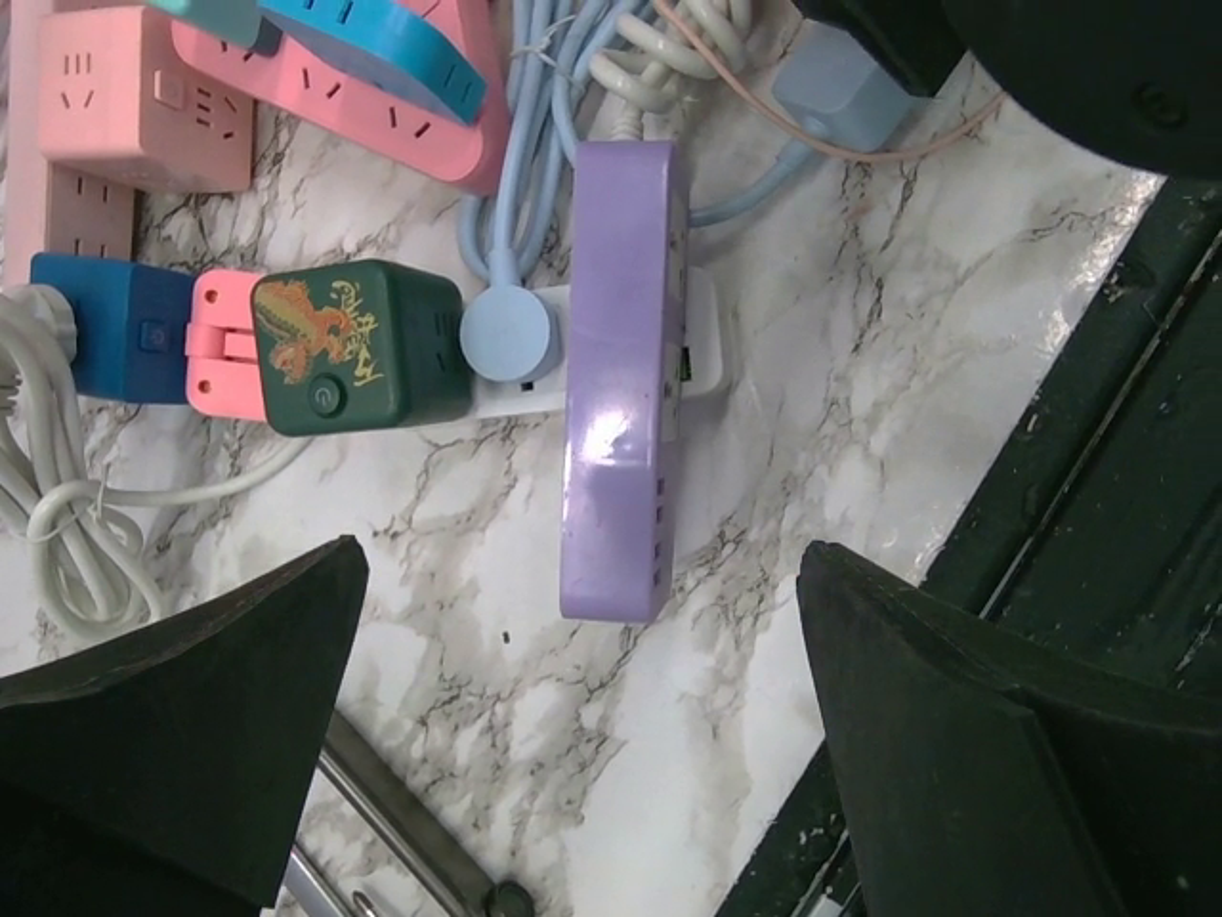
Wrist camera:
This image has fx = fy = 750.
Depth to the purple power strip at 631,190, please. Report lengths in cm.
23.5 centimetres
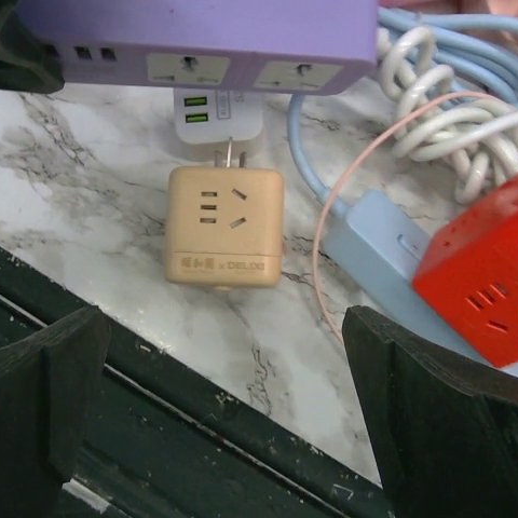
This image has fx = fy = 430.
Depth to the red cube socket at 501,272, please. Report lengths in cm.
17.0 centimetres
